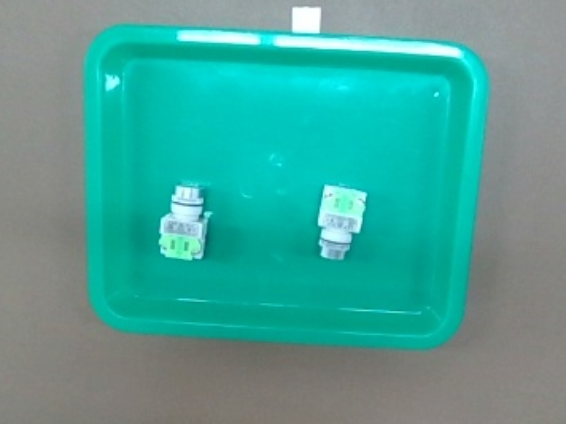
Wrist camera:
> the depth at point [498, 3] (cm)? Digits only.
52.1
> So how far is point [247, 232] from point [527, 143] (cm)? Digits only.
26.0
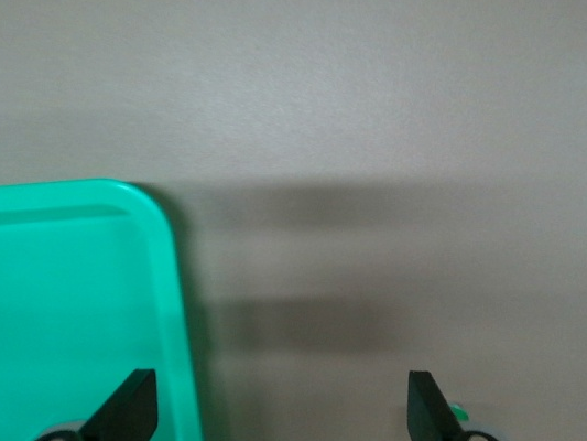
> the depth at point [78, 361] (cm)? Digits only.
28.9
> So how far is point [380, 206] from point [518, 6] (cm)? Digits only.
14.2
